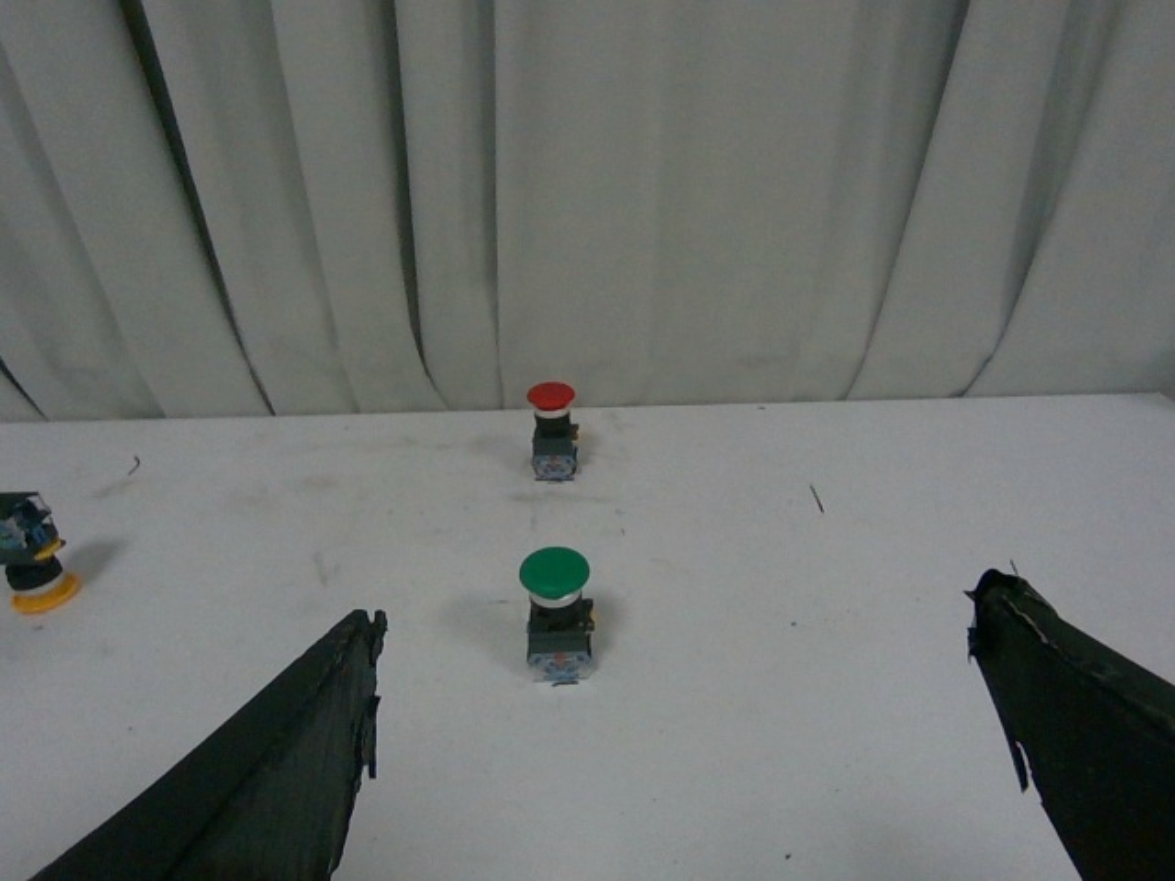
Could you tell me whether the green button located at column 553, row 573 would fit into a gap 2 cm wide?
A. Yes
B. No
B.
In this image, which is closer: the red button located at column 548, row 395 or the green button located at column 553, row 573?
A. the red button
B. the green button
B.
